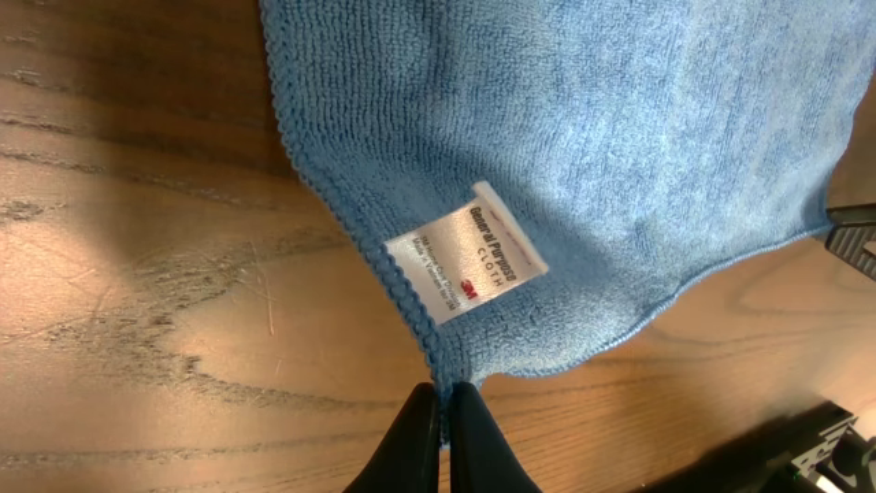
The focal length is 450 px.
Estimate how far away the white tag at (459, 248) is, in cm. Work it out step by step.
True span ≈ 2.9 cm
Edges: (440, 218), (492, 297)
Span in the image = √((492 - 440)² + (297 - 218)²) = 95 px
Depth = focal length × true span / span in the image = 450 × 2.9 / 95 = 13.7 cm
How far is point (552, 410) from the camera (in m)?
0.22
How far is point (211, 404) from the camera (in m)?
0.13
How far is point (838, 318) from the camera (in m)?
0.40
